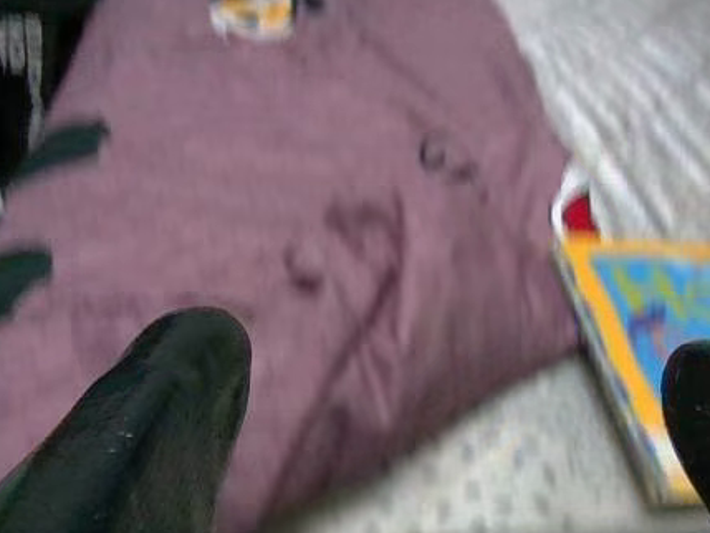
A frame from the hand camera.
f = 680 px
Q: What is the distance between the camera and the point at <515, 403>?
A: Approx. 13.6 in
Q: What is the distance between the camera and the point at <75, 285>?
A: Approx. 14.6 in
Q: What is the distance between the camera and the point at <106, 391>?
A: Approx. 3.0 in
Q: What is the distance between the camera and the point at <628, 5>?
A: Approx. 32.5 in
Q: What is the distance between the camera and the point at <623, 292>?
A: Approx. 15.2 in
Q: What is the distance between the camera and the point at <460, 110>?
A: Approx. 21.8 in
